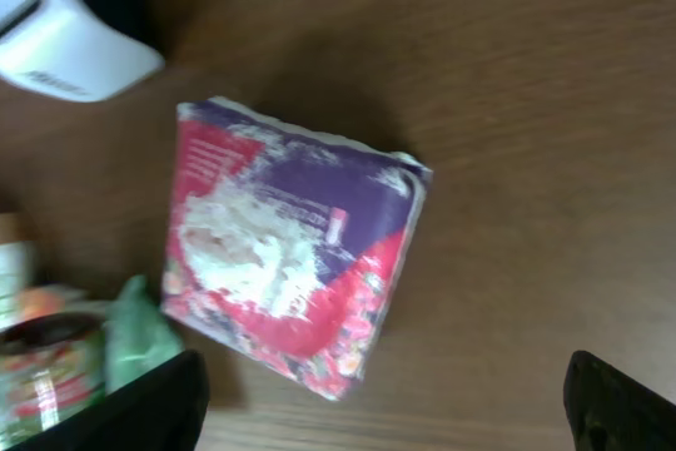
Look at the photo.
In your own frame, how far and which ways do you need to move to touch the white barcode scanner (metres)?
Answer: 0.183 m to the left; 0.066 m up; 0.182 m forward
